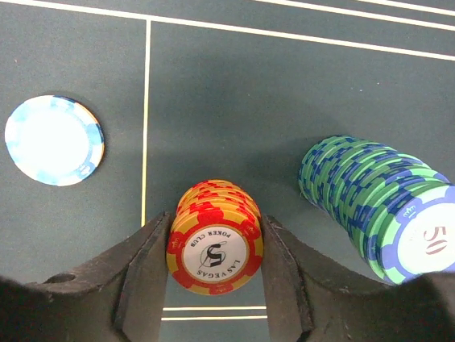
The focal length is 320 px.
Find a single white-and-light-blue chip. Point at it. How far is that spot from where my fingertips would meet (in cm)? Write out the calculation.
Where the fingertips would meet: pixel (215, 221), depth ≈ 14.9 cm
Single white-and-light-blue chip: pixel (55, 140), depth ≈ 13.7 cm
Ahead = object depth - fingertip depth = 13.7 - 14.9 = -1.2 cm
Right of the fingertips ≈ -7.0 cm
Down from the fingertips ≈ -3.6 cm
Total distance = sqrt(ahead^2 + right^2 + down^2) = sqrt((-1.2)^2 + (-7.0)^2 + (-3.6)^2) = 8.0 cm
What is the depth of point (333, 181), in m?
0.13
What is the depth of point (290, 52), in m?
0.14
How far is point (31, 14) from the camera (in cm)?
12.6
